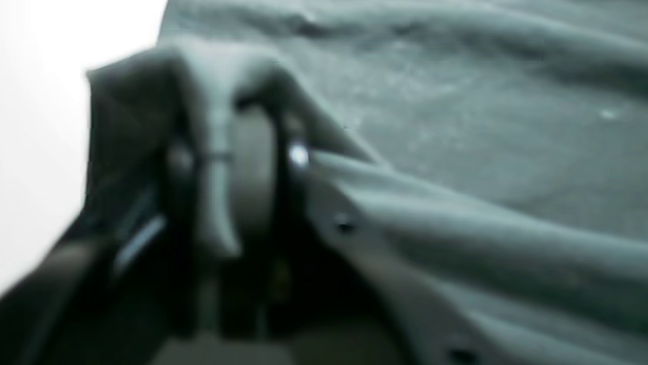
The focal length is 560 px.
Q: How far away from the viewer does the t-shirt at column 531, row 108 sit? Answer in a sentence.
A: From the lens, the t-shirt at column 531, row 108 is about 11.6 in away.
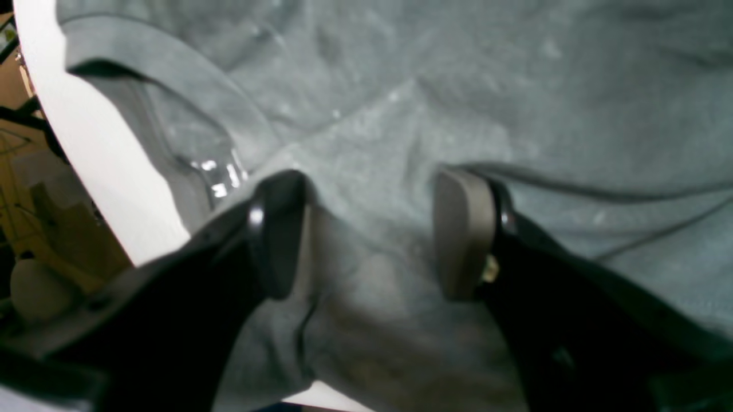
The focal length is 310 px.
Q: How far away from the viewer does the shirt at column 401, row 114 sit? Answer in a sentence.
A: From the lens, the shirt at column 401, row 114 is about 4.4 in away.
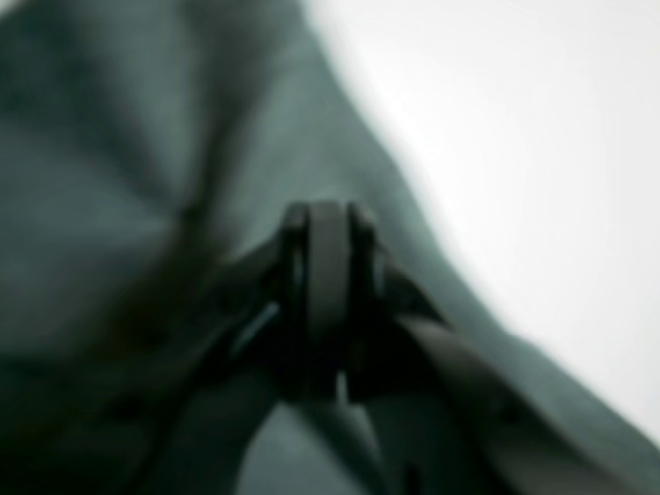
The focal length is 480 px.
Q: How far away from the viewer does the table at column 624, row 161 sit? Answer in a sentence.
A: From the lens, the table at column 624, row 161 is about 11.1 in away.
